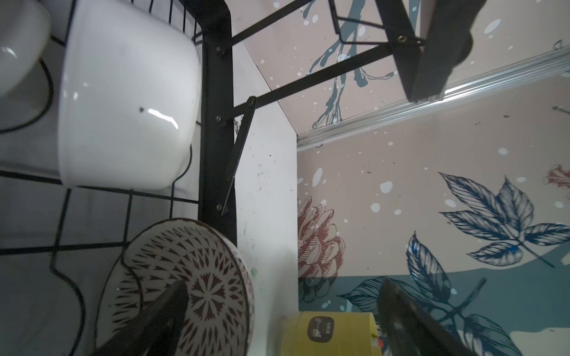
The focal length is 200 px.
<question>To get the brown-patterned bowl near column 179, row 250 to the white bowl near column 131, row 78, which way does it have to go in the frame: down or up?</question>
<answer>Up</answer>
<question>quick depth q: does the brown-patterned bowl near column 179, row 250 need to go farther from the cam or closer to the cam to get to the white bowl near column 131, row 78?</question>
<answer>Closer</answer>
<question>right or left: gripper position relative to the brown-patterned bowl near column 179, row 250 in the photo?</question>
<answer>Right</answer>
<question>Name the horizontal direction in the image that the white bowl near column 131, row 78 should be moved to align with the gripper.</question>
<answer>Right</answer>
